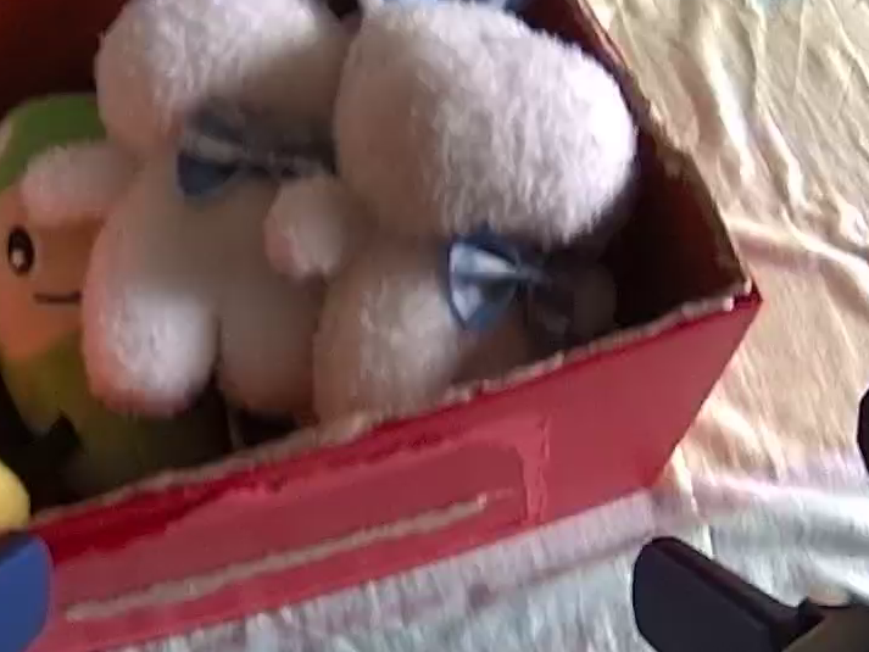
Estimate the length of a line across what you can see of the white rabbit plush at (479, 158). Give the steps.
Physical size ≈ 6.9 cm
Edges: (334, 136), (629, 182)
Apparent size = sqrt((629 - 334)^2 + (182 - 136)^2) = 299 px
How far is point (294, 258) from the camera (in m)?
0.202
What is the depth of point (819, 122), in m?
0.362
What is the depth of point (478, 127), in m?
0.184
